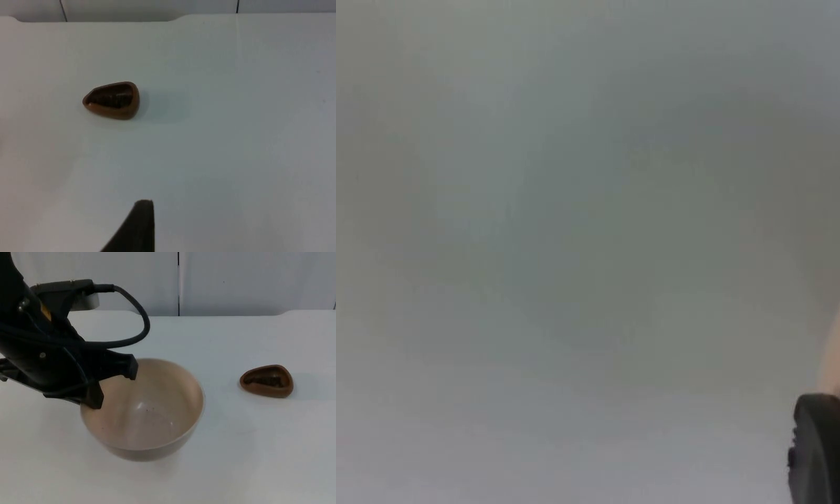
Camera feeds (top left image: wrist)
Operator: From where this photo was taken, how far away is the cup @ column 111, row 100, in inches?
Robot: 21.1 inches
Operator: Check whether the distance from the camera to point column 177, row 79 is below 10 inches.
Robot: nope
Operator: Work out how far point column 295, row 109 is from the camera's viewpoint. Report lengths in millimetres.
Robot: 525 millimetres
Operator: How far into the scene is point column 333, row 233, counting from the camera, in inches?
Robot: 15.2 inches
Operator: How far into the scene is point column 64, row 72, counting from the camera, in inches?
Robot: 24.3 inches
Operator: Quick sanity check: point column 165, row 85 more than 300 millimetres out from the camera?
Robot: yep
